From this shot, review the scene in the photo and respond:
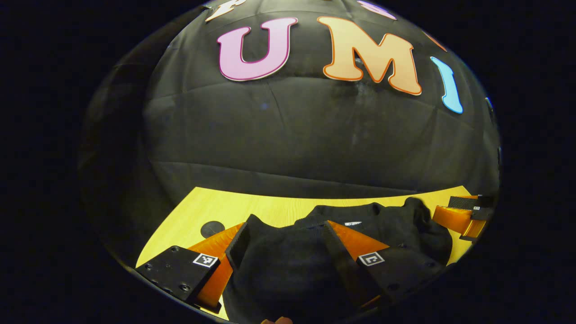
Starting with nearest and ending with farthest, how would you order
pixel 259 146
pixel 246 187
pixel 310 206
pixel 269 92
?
pixel 310 206, pixel 269 92, pixel 259 146, pixel 246 187

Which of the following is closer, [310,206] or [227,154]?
[310,206]

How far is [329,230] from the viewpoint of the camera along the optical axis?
0.119 meters

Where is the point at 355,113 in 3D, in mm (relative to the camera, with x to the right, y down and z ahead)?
(196, -165, 357)

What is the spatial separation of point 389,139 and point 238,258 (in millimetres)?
479

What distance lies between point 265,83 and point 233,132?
211 mm

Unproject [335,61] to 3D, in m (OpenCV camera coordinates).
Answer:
(0.134, -0.326, 0.287)

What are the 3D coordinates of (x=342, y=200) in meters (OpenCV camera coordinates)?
(0.134, 0.102, 0.326)

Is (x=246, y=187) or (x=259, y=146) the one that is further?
(x=246, y=187)

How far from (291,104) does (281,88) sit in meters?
0.066

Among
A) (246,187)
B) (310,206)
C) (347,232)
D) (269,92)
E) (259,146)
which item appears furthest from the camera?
(246,187)

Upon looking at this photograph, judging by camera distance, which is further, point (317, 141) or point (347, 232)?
point (317, 141)

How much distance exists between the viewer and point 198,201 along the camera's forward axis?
29.0cm

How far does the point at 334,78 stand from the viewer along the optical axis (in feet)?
1.047

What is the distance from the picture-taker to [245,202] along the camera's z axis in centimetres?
31.2

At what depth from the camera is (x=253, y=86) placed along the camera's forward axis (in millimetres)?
377

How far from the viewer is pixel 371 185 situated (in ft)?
1.450

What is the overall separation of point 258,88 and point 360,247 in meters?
0.471

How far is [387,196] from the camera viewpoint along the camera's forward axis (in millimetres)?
438

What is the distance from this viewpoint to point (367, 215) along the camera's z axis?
25.0 cm

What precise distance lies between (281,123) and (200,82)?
379 mm

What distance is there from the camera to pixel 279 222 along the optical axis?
258mm

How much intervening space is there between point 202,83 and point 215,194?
0.458 meters
